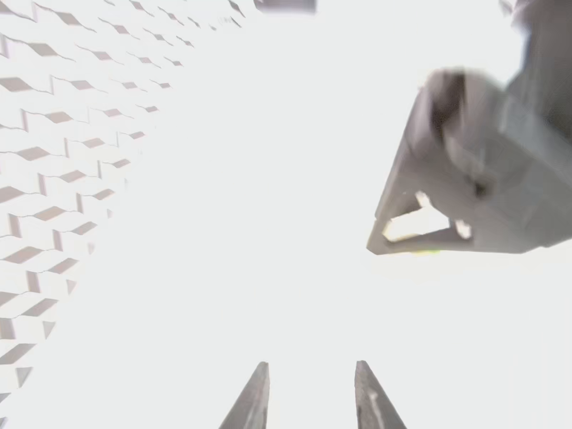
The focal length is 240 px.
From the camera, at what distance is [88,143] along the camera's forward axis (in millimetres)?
362

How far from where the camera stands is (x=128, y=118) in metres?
0.413

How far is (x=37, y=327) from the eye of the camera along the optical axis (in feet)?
1.054

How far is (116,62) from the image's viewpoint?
38.5cm

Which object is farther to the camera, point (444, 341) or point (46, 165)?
point (46, 165)

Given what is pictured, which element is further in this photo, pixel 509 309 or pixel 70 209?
pixel 70 209

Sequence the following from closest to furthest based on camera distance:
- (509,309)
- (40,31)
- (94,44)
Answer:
(509,309), (40,31), (94,44)

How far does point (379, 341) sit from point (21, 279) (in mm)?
433

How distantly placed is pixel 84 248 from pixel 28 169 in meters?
0.119

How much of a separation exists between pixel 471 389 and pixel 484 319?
51 millimetres

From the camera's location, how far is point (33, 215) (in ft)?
1.024

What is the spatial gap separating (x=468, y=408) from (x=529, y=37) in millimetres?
221

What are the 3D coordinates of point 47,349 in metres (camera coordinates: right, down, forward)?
(-0.316, 0.167, 0.316)

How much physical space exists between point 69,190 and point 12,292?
0.134 m

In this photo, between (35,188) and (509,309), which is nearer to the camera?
(509,309)

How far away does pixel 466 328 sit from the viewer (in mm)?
193

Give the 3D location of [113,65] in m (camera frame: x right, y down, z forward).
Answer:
(-0.270, -0.218, 0.383)

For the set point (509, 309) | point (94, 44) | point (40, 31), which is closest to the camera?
point (509, 309)

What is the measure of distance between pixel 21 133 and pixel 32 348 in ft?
0.844

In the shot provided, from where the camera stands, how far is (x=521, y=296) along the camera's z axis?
0.192m

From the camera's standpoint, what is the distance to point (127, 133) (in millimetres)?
415

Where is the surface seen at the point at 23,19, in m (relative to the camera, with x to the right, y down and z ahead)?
(-0.302, -0.209, 0.284)

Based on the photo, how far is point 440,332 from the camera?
0.645ft
